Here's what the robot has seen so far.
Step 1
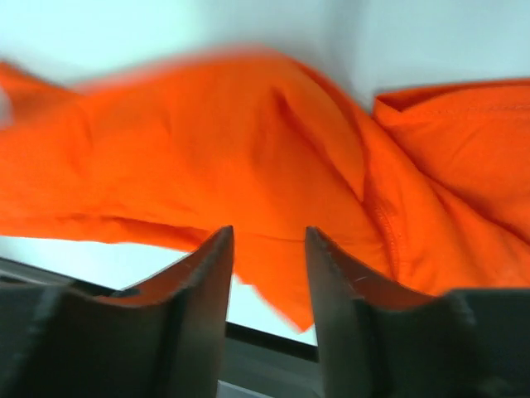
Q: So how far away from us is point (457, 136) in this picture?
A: 8.6 in.
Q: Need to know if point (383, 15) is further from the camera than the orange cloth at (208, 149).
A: No.
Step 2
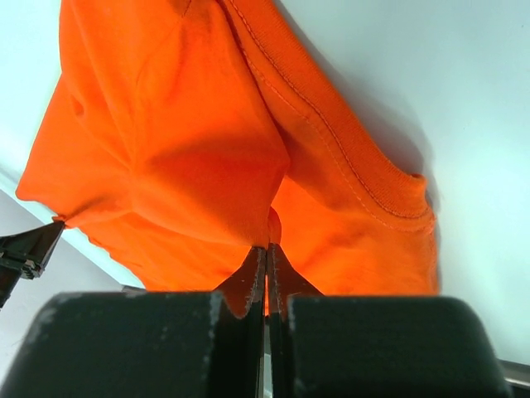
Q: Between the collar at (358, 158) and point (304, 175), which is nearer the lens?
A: The collar at (358, 158).
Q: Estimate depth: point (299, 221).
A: 9.1 in.
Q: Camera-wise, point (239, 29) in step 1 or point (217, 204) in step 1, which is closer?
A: Point (239, 29) in step 1.
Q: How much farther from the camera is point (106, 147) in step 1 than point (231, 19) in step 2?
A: 6.6 in.
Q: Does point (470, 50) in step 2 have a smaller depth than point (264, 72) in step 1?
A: Yes.
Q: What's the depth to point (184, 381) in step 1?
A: 3.3 in.
